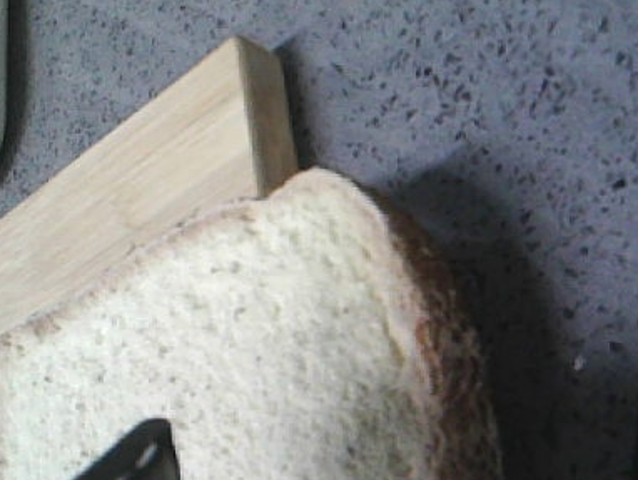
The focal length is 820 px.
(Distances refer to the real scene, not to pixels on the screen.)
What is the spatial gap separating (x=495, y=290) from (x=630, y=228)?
0.031m

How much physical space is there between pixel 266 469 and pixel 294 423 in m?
0.010

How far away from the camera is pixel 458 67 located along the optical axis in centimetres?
19.2

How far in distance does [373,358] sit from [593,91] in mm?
72

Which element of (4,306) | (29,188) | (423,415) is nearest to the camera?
(423,415)

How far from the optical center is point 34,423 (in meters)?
0.213

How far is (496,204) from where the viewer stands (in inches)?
6.82

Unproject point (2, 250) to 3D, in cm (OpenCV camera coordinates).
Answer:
(-10.4, 0.3, 28.7)

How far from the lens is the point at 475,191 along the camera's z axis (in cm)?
17.8

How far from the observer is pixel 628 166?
155mm

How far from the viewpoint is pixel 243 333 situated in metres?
0.168

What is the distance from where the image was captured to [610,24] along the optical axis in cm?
16.6

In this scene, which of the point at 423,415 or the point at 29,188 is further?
the point at 29,188

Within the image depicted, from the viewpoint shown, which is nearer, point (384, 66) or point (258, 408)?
point (258, 408)

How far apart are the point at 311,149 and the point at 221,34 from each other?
6.6cm

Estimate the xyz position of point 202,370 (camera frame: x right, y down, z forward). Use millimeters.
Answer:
(-24, 27, 174)

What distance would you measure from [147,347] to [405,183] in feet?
0.227

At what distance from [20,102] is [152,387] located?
0.673ft

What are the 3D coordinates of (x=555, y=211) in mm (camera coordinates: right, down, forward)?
(48, -6, 163)

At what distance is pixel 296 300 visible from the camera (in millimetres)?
160

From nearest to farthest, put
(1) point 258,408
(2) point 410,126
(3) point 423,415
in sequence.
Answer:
1. (3) point 423,415
2. (1) point 258,408
3. (2) point 410,126

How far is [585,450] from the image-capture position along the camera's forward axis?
14.6 cm

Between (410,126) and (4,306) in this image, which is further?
(4,306)
